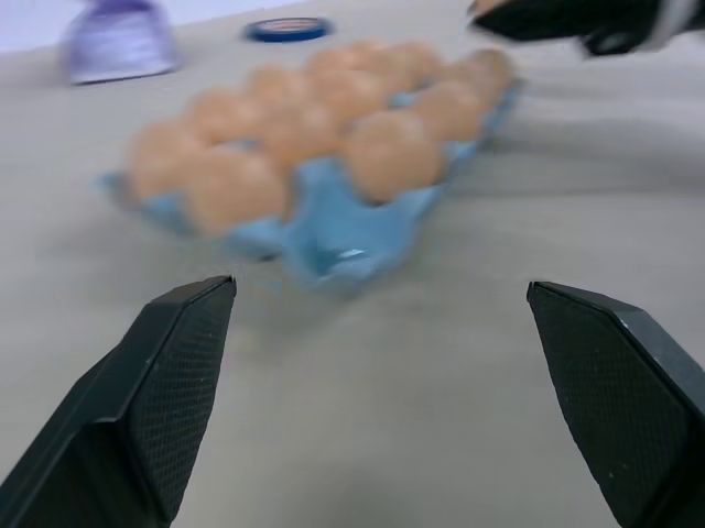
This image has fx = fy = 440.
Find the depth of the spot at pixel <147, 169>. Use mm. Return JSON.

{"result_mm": 192}

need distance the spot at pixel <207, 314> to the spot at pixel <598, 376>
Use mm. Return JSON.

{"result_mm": 73}

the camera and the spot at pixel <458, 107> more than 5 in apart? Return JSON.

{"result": true}

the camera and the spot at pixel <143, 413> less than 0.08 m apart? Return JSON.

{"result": true}

